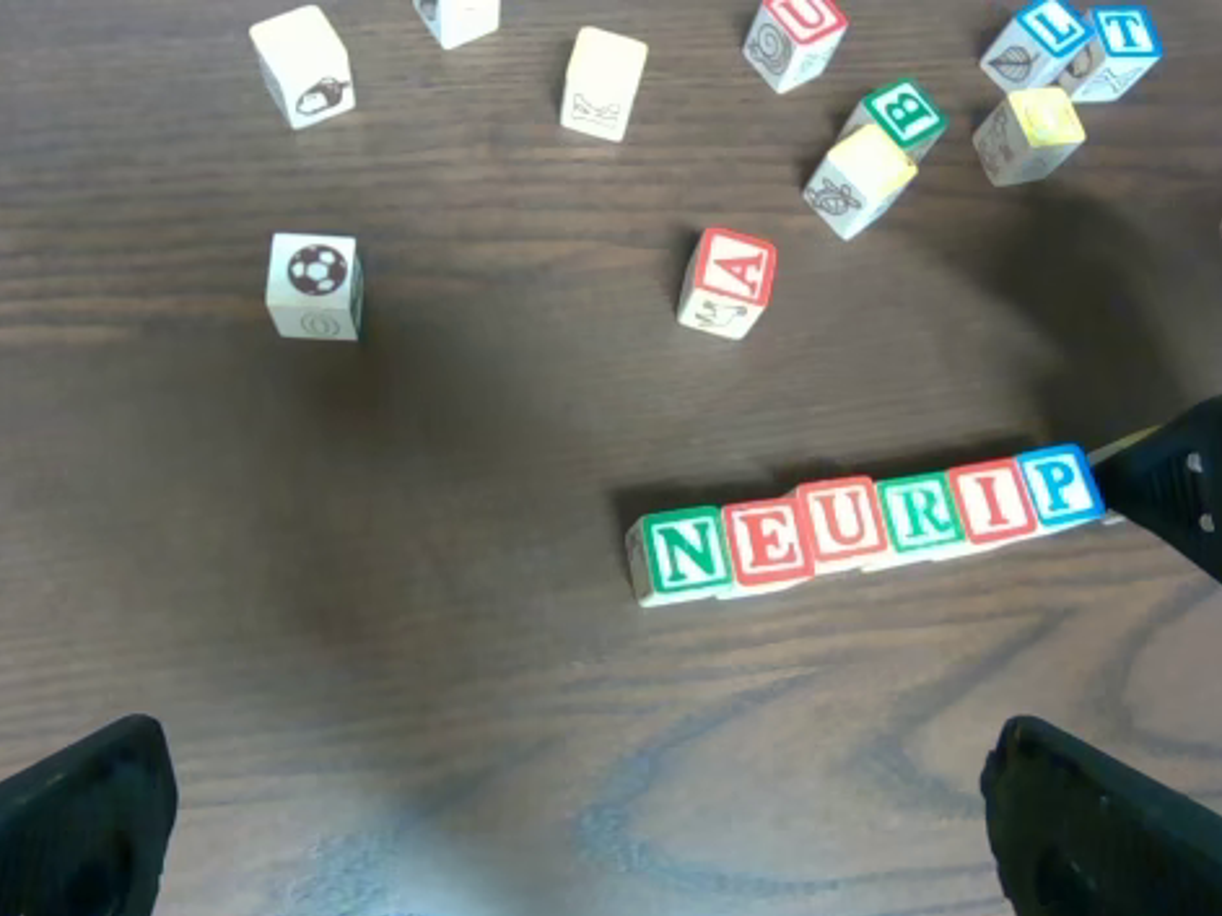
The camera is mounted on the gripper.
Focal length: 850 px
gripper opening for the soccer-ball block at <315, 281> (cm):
3.4
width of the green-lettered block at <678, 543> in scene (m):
0.033
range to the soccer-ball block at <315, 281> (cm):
30.8
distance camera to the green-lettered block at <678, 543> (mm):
297
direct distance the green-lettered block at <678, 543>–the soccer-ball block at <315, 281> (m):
0.162
